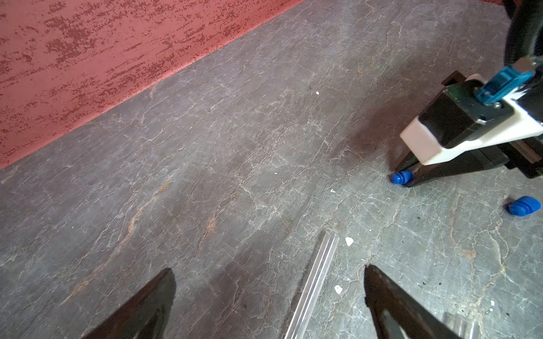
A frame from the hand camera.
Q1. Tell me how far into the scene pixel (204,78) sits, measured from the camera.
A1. ~41.3 centimetres

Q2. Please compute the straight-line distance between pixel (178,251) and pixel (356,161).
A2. ~25.8 centimetres

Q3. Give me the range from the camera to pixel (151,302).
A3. ~7.7 centimetres

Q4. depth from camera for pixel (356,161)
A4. ~26.7 centimetres

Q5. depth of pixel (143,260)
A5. ~23.5 centimetres

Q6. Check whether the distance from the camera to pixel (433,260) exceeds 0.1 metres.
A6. Yes

